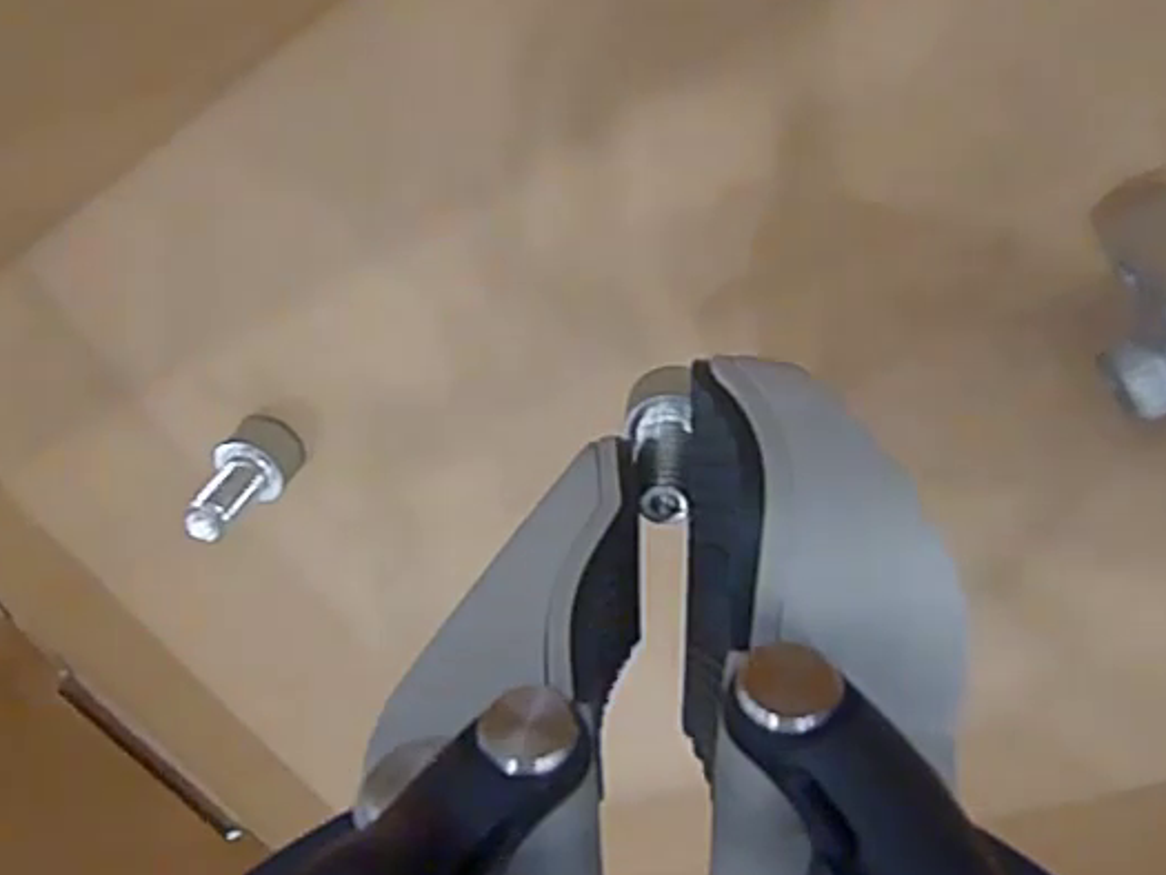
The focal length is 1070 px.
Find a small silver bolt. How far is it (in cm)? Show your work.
Pixel: (256, 458)
Edges: (186, 532), (290, 429)
Size in pixels = sqrt((290 - 186)**2 + (532 - 429)**2) = 146 px
True size ~ 2.3 cm
Depth = focal length * true size / size in pixels = 1070 * 2.3 / 146 = 16.9 cm
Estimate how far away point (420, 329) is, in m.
0.157
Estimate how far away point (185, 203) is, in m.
0.153
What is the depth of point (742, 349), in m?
0.147
